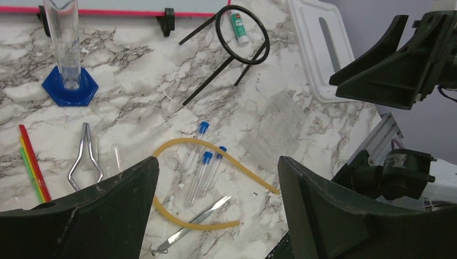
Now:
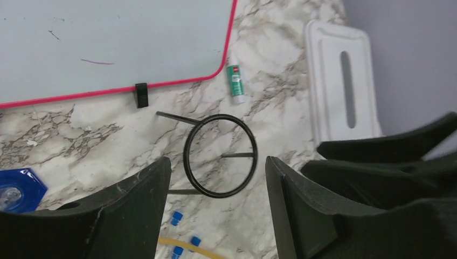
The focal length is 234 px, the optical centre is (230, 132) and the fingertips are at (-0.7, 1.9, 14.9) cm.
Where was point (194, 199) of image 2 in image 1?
[216, 116]
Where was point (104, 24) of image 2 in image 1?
out of view
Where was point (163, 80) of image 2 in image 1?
[185, 11]
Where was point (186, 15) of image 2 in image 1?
out of view
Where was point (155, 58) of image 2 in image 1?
out of view
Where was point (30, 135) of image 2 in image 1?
[84, 45]
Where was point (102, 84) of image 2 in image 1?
[138, 7]
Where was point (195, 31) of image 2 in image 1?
out of view
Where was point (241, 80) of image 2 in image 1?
[243, 25]
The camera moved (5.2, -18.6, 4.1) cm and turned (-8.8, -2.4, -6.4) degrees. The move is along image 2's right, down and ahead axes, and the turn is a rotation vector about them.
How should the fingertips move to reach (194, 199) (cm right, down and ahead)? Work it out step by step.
In image 1: (216, 116)
Lens distortion: small
Without the rotation = (216, 116) rotated by (8.8, 2.4, 6.4) degrees = (230, 78)
Disparity in y = 78 - 199 = -121 px
Pixels from centre = 78 - 132 = -54 px
Depth = (focal length * move down - pixels from centre * move ahead) / disparity = (234 * (-18.6) - (-54) * 4.1) / (-121) = (-4352.4 - (-221.4)) / (-121) = -4131 / (-121) = 34.1 cm
Right of the camera = (x - centre x) * depth / focal length = (194 - 230) * 34.1 / 234 = -5.2 cm
Down from the camera = (y - centre y) * depth / focal length = (199 - 132) * 34.1 / 234 = 9.8 cm
Offset = (right, down, depth) - fingertips = (-5.2, 9.8, 34.1) - (-0.7, 1.9, 14.9) = (-4.5, 7.9, 19.2) cm
Is that point where the fingertips would close? no
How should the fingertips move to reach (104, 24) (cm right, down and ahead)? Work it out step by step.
In image 1: out of view, so can't triangulate
Depth ≈ 21.6 cm
Right of the camera ≈ -11.8 cm
Down from the camera ≈ -10.1 cm
Offset = (right, down, depth) - fingertips = (-11.8, -10.1, 21.6) - (-0.7, 1.9, 14.9) = (-11.1, -12.0, 6.7) cm
Is that point where the fingertips would close? no
